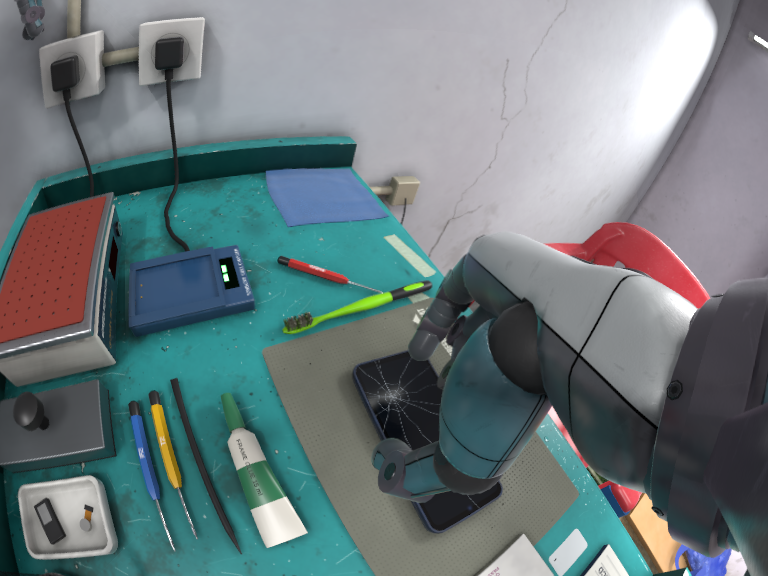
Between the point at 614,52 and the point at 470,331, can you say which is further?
the point at 614,52

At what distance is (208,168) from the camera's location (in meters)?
0.423

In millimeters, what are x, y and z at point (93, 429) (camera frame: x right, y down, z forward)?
(-215, 105, 161)

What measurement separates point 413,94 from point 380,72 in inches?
3.42

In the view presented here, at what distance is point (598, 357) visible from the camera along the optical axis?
6.3 cm

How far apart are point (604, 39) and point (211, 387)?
114.1cm

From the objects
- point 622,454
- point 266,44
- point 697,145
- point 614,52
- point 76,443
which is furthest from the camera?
point 697,145

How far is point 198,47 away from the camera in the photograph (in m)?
0.286

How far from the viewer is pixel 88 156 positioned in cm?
31.9

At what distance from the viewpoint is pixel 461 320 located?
0.681 ft

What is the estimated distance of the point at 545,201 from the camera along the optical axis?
3.541 ft

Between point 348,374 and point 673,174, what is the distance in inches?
96.40

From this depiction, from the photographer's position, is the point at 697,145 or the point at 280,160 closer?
the point at 280,160

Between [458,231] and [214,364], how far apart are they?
81.8 centimetres

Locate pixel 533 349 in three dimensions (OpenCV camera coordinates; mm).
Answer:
(42, 17, 85)

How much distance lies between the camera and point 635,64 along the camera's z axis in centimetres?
71.2

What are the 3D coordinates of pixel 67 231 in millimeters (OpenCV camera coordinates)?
(-318, -57, 220)

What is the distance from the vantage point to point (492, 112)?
2.146 ft

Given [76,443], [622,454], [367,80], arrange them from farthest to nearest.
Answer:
[367,80]
[76,443]
[622,454]

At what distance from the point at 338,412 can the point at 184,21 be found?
1.528 feet

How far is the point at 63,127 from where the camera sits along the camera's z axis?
264mm

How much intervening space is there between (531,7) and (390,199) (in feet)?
1.774

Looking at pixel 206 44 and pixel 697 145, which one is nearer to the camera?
pixel 206 44
